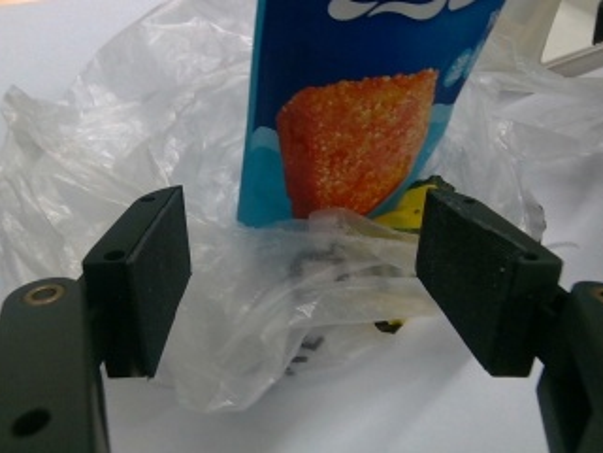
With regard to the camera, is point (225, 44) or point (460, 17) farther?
point (225, 44)

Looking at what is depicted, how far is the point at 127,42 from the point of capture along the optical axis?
24.8 cm

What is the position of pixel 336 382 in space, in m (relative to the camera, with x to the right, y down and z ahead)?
(0.015, 0.070, 0.184)

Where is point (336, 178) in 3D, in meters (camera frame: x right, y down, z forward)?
(0.015, -0.021, 0.182)

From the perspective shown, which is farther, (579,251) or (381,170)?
(579,251)

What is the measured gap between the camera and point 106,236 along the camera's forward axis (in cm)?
8.1

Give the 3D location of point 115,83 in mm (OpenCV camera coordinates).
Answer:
(-116, -89, 247)

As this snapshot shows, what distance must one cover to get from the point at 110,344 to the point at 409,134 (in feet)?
0.50

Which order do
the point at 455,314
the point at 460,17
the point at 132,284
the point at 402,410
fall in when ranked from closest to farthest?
the point at 132,284, the point at 455,314, the point at 460,17, the point at 402,410

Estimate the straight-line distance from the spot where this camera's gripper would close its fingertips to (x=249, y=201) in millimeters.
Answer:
74

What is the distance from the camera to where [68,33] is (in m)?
0.32

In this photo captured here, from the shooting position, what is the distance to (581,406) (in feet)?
0.22

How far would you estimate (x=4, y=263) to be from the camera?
17.5 cm

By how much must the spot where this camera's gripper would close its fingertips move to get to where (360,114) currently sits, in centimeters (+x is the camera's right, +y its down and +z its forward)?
(2.5, -3.9, 5.2)

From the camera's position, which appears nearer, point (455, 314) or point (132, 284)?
point (132, 284)

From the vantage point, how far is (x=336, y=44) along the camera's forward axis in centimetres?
13.3

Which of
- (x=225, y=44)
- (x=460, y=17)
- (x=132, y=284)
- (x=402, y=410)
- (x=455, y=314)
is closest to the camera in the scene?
(x=132, y=284)

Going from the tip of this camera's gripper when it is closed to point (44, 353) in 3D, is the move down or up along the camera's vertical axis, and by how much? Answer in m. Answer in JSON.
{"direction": "down", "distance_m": 0.023}

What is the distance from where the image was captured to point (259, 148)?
157 mm

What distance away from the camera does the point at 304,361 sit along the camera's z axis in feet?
0.61

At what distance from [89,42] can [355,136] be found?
271mm

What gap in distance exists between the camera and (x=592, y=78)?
43.2 centimetres

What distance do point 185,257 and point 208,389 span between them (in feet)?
0.24

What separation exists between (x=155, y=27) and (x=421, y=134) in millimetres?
178

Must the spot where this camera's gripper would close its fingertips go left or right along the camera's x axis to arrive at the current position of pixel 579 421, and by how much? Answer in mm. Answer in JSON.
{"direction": "right", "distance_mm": 45}

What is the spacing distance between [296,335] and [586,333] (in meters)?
0.11

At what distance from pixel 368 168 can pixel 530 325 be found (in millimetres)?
116
